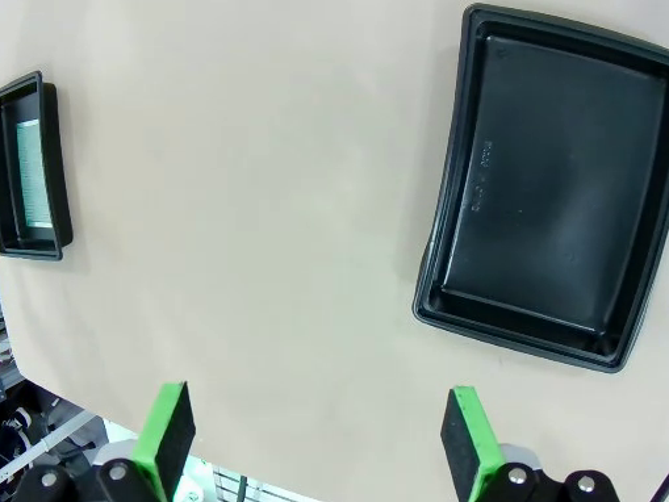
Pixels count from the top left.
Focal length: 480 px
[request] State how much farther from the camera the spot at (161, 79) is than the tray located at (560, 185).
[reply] 8.5 cm
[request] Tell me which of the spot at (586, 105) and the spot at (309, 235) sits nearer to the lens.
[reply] The spot at (586, 105)
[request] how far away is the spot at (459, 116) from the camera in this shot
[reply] 24.4 cm
